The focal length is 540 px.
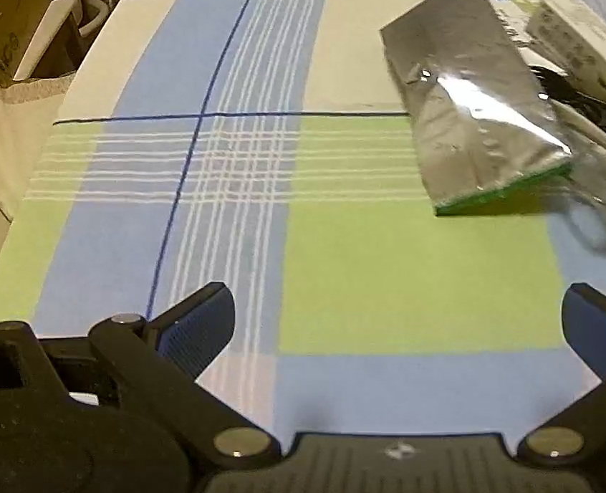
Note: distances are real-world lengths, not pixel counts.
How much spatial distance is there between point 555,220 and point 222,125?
22.5 cm

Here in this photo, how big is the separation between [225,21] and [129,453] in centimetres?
43.0

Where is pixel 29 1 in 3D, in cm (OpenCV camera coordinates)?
(-68.9, -54.3, 107.5)

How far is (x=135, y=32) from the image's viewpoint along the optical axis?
17.27 inches

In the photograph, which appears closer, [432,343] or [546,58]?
[432,343]

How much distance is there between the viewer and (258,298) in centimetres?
28.0

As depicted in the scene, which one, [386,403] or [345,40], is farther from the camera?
[345,40]

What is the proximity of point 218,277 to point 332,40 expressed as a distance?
0.221 metres

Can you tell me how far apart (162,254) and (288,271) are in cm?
7.6

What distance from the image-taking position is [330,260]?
11.35 inches

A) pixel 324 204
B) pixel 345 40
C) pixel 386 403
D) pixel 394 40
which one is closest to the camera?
pixel 386 403

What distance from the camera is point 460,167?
0.287 metres

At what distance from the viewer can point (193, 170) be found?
1.106 feet

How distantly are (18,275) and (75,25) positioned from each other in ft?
3.788

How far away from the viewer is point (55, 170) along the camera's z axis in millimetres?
354

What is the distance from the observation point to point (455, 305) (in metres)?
0.262

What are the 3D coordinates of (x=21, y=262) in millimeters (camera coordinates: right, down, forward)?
(-181, 17, 310)

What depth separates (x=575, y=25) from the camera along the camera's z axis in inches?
11.10

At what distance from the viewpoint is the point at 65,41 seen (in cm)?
119.0

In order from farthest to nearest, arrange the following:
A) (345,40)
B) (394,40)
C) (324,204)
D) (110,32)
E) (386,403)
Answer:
1. (110,32)
2. (345,40)
3. (394,40)
4. (324,204)
5. (386,403)

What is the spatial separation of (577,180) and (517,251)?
0.167 ft

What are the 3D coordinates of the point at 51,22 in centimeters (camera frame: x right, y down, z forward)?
(-64.5, -51.3, 113.9)
